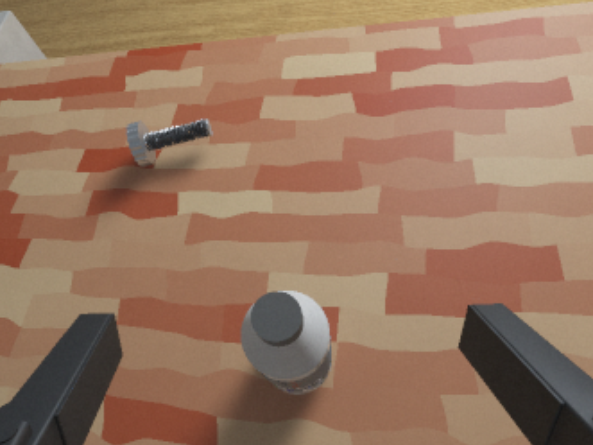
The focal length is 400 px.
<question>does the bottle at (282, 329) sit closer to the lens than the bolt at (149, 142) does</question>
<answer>Yes.</answer>
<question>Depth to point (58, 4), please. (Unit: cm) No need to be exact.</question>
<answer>180 centimetres.</answer>
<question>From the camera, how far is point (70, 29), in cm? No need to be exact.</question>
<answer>169 centimetres.</answer>
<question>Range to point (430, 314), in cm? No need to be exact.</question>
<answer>34 centimetres.</answer>
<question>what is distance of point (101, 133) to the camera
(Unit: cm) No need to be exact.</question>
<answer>49 centimetres.</answer>
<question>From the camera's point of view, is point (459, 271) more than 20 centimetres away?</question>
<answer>Yes.</answer>
